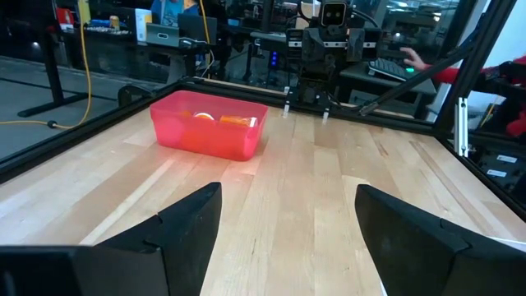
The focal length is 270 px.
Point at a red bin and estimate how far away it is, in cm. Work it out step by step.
Location: (225, 140)
Endpoints: (151, 113), (260, 134)
Size in the image = √((260 − 151)² + (134 − 113)²) = 111 px
Actual size ≈ 17.8 cm
Distance from the camera = focal length × actual size / size in the image = 270 × 17.8 / 111 = 43.3 cm
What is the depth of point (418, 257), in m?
0.068
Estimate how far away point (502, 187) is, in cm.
49.5
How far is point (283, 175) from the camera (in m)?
0.426
